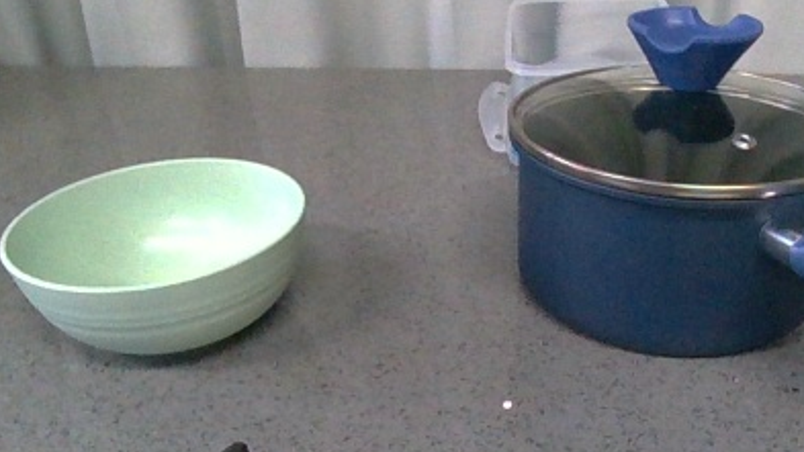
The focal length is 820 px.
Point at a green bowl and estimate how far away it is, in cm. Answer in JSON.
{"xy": [150, 258], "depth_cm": 43.3}
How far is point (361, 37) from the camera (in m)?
0.795
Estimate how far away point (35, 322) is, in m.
0.410
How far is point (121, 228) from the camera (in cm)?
42.6
